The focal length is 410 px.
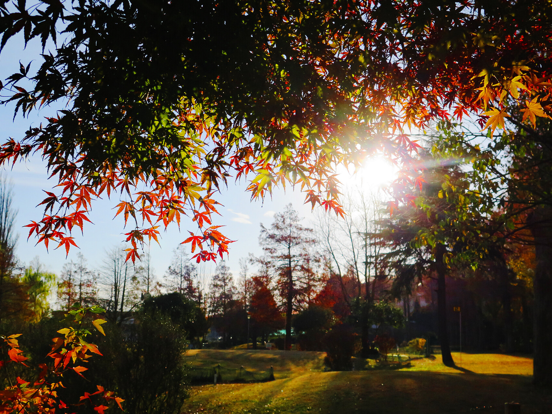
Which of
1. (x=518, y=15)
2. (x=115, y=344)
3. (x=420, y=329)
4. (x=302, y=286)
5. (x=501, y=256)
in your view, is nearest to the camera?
(x=518, y=15)

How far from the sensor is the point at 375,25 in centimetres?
277

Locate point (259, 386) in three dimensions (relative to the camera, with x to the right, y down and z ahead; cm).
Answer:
(-52, 580, 1329)

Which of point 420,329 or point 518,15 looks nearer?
point 518,15

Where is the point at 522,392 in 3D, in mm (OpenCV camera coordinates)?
(6518, 4906, 10891)

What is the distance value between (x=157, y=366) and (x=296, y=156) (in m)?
5.80

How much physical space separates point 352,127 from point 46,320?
8189mm

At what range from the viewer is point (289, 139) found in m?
2.98

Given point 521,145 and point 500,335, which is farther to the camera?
point 500,335

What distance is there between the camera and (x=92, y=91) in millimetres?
2479

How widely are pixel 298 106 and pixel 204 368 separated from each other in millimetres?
14579

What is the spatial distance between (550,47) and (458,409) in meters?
8.24

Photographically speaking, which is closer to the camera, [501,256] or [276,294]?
[501,256]

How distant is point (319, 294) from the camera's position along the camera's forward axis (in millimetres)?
31036

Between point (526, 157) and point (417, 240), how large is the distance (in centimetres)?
429

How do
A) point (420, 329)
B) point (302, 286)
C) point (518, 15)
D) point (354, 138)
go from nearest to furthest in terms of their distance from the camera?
point (518, 15) → point (354, 138) → point (302, 286) → point (420, 329)

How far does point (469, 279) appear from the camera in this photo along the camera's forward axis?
33894 millimetres

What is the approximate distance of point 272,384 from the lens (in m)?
13.4

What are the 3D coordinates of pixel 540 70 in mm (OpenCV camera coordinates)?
(2376, -1227, 3698)

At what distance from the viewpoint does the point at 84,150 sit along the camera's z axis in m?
2.69

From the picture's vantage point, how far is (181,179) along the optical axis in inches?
127

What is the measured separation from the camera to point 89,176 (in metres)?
3.03

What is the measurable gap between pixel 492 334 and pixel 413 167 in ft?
136
